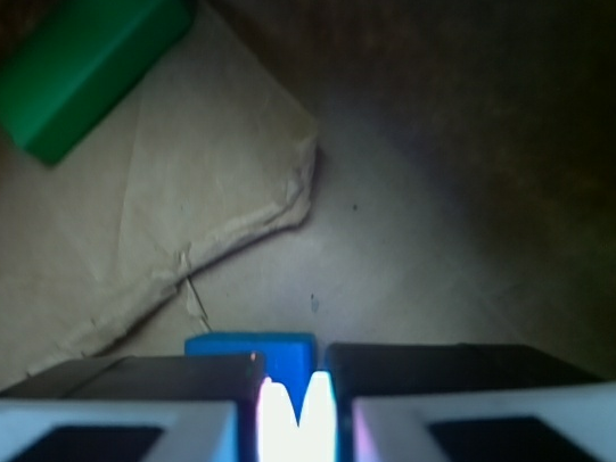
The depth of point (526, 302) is 8.9 cm.
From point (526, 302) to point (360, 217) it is 4.4 cm.
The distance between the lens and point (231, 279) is 9.8 cm.
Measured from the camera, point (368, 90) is 9.7 cm away.
